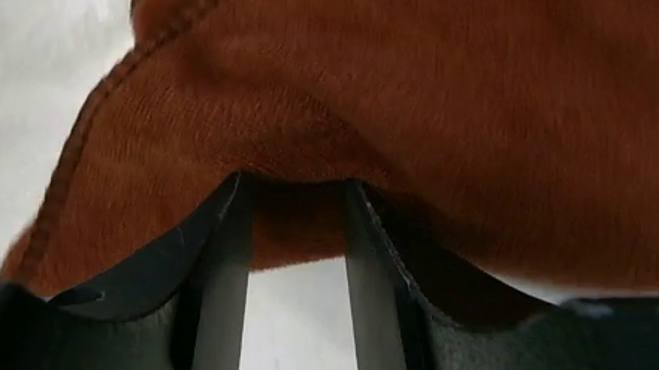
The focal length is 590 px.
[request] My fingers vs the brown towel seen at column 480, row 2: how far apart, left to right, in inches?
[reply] For the brown towel seen at column 480, row 2: 1.6 in to the right.
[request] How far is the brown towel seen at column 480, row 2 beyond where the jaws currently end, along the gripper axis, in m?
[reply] I'd say 0.022 m.
